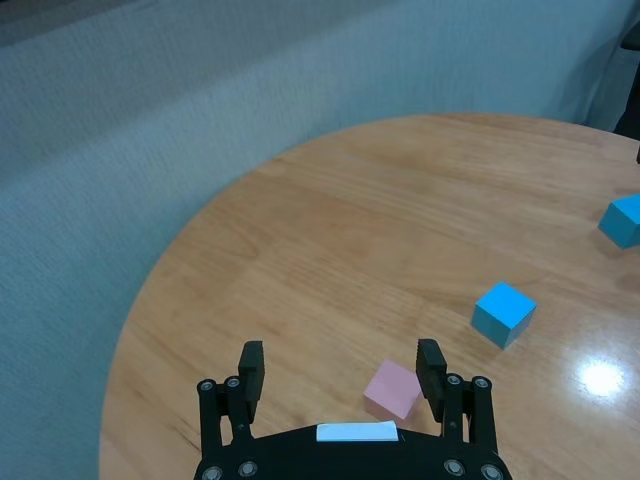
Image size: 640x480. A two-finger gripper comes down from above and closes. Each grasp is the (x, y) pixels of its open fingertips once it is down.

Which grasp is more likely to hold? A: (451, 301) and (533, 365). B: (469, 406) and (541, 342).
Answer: A

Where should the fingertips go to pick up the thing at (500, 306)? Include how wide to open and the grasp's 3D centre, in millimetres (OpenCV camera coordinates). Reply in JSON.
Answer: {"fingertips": [[468, 351], [532, 295]], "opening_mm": 74, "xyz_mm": [142, 59, 297]}

